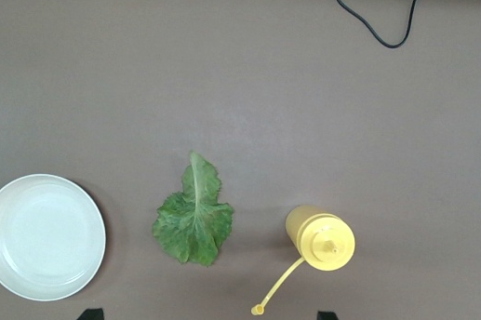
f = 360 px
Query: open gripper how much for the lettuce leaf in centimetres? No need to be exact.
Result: 11 centimetres.
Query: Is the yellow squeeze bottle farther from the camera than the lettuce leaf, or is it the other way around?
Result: The lettuce leaf.
